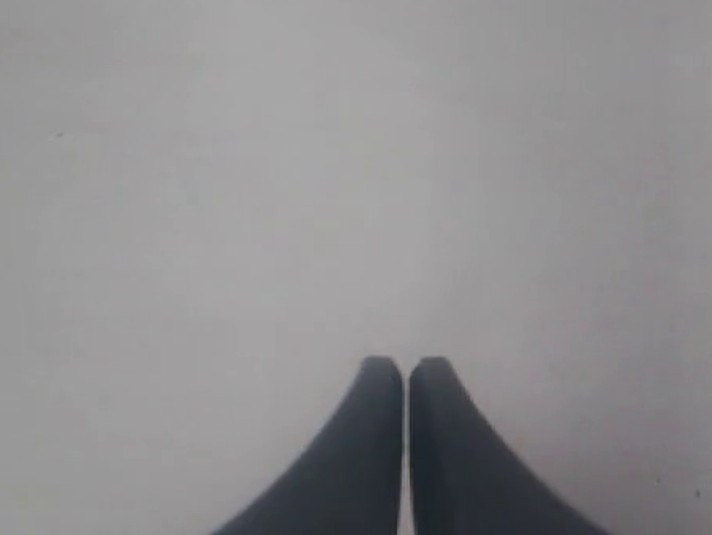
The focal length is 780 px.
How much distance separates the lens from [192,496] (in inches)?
11.01

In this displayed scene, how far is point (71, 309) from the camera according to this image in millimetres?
310

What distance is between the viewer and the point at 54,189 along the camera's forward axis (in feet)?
1.068

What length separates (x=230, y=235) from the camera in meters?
0.303

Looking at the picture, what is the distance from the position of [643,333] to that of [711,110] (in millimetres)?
86

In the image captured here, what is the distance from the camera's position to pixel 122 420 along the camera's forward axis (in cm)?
29.3

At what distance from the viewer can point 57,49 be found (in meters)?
0.344

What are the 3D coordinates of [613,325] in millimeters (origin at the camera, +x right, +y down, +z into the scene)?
(87, 20, 260)

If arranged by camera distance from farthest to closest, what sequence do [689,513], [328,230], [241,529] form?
1. [328,230]
2. [689,513]
3. [241,529]

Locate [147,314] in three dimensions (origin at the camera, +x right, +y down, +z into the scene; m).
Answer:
(-0.078, 0.017, 0.302)

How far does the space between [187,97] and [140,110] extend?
2.1 cm

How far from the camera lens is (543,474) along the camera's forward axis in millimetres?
253

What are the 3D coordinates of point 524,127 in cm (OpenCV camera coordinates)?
(6.3, -5.2, 28.6)

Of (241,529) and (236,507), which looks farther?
(236,507)

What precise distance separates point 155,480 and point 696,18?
25.9cm

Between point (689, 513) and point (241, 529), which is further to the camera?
point (689, 513)

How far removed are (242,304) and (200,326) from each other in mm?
18

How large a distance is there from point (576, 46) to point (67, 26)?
218 millimetres

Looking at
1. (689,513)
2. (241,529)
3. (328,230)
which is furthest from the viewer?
(328,230)

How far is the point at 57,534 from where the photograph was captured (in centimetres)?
28.7

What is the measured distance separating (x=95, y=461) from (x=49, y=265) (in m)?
0.079

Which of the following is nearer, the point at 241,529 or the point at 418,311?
the point at 241,529

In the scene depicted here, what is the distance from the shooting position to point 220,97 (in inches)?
12.58
